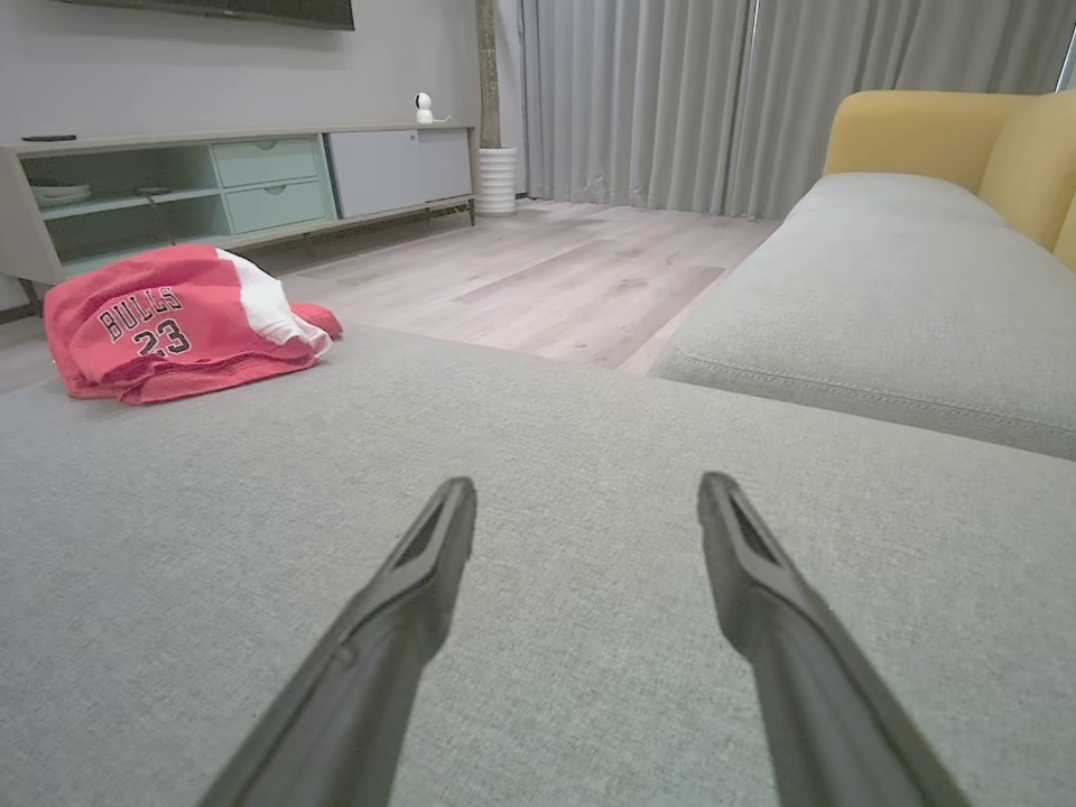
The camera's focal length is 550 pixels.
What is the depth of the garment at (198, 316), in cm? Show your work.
Actual size ≈ 18.6 cm
Edges: (51, 349), (285, 298)
Size in pixels = √((285 - 51)² + (349 - 298)²) = 239 px
Depth = focal length · actual size / size in pixels = 550 · 18.6 / 239 = 42.8 cm
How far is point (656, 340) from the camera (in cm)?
157.2
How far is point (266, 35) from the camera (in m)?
2.171
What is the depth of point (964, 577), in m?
0.232
